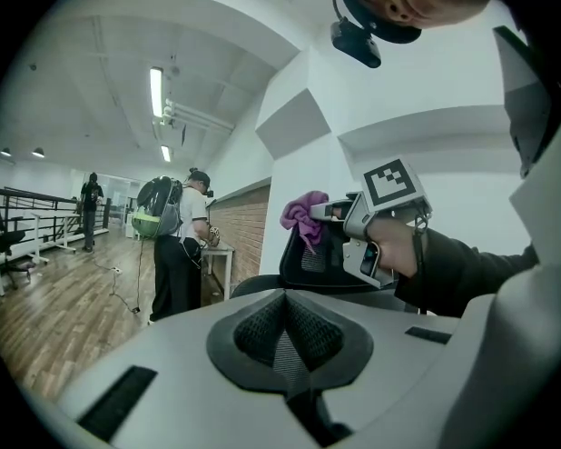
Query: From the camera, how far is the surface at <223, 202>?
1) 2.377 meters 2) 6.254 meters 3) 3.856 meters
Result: 1
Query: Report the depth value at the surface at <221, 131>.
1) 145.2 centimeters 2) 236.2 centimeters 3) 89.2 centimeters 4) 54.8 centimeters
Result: 2
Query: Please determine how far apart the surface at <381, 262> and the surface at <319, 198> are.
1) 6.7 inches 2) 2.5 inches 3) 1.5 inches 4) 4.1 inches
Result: 1
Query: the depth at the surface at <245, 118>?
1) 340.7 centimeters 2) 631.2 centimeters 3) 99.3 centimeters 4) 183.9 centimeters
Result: 4
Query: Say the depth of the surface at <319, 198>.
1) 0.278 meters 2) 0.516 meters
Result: 1
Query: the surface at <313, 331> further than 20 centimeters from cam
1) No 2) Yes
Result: 1
